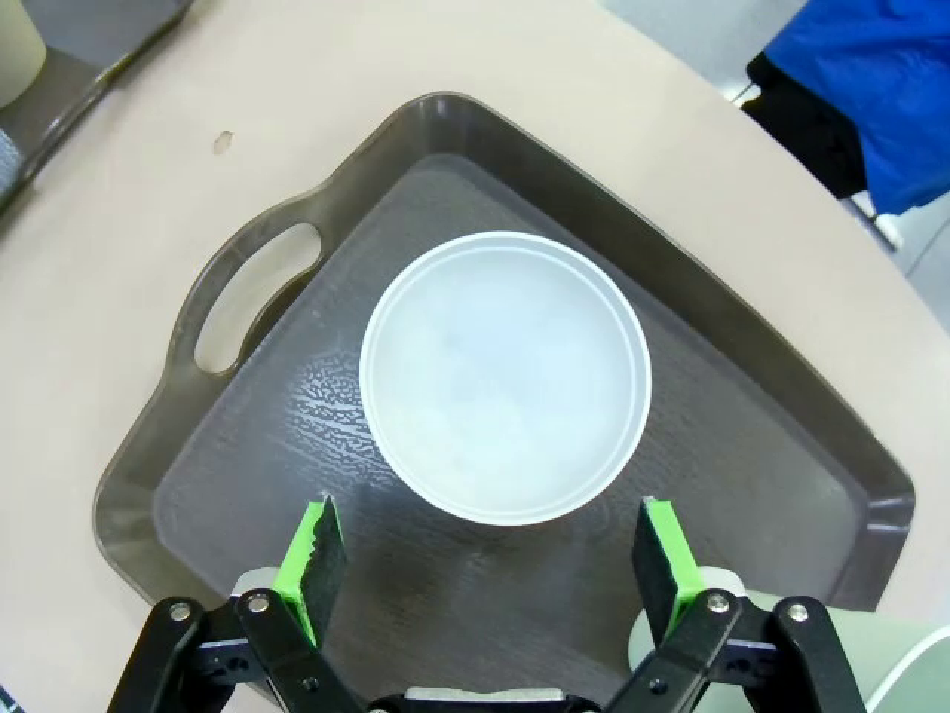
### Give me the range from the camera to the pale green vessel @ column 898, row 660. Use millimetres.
98

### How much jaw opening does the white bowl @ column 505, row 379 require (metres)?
0.113

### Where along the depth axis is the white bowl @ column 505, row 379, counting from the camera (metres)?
0.246

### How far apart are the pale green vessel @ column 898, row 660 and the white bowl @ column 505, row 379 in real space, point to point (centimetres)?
19.5

